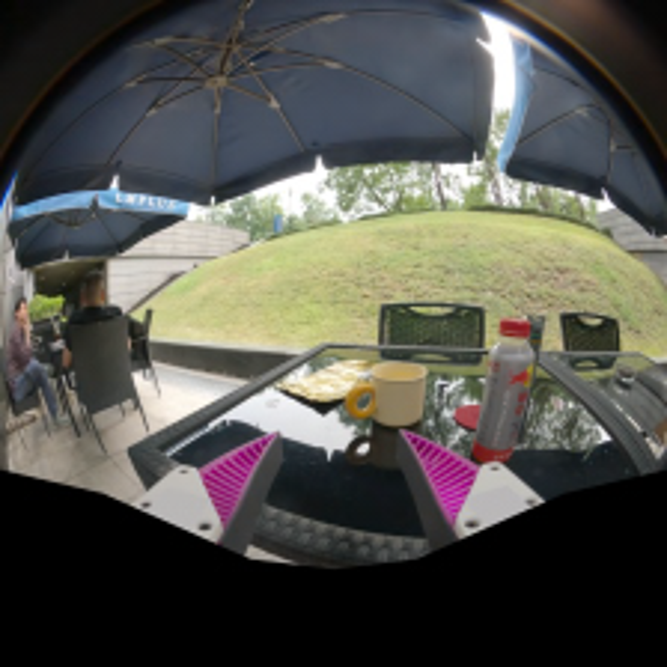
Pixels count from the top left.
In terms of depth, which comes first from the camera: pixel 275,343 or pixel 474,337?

Pixel 474,337.

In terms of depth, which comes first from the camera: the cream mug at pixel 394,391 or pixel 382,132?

The cream mug at pixel 394,391.

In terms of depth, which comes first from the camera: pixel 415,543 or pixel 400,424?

Pixel 415,543.

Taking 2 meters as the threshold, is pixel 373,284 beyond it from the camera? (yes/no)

Yes.

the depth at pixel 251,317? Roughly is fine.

4.0 meters.

